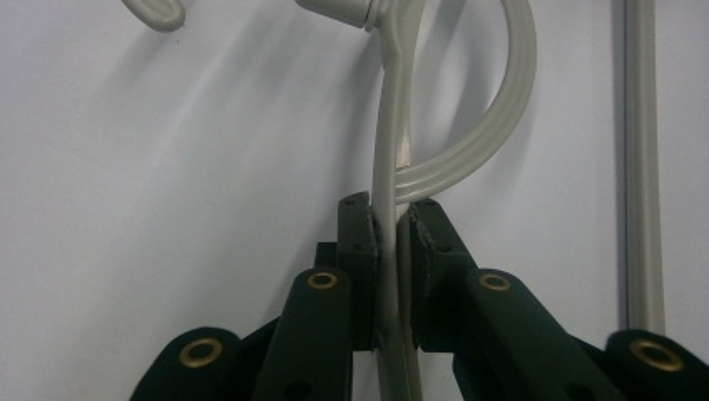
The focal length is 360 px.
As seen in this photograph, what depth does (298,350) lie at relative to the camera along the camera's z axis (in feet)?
0.174

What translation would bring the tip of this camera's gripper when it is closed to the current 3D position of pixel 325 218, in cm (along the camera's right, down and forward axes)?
(-2.0, -0.1, 1.6)

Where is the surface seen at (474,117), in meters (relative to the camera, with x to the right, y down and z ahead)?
(0.047, -0.033, 0.142)

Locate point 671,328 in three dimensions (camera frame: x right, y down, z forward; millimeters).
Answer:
(89, 36, 101)

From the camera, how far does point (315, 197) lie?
132mm

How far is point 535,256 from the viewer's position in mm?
123

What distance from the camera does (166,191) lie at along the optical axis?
13.5 centimetres

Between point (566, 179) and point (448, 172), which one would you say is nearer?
point (448, 172)

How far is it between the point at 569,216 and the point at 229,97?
0.137 meters

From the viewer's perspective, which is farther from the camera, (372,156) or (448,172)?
(372,156)

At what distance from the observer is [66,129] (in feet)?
0.479

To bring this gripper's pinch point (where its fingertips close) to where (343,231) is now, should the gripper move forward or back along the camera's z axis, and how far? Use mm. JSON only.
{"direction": "back", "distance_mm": 29}

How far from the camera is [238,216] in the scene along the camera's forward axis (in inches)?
5.13

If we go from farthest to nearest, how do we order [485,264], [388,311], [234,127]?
1. [234,127]
2. [485,264]
3. [388,311]

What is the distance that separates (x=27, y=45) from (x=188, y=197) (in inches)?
4.46

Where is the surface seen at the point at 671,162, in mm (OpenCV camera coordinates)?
(117, -14, 133)

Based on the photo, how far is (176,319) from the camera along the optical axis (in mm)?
118

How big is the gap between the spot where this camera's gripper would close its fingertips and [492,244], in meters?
0.040

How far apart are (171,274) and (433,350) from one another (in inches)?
3.63

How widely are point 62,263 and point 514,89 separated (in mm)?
164

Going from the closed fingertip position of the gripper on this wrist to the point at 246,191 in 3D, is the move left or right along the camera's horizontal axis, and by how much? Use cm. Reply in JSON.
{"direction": "left", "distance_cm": 4.9}

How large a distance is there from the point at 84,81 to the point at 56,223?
2.52 inches

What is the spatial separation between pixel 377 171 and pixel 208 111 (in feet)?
0.282

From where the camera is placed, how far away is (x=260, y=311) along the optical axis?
118 mm

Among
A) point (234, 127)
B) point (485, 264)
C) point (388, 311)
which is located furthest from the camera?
point (234, 127)

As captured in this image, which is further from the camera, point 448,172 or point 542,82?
point 542,82

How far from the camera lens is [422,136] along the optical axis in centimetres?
14.0
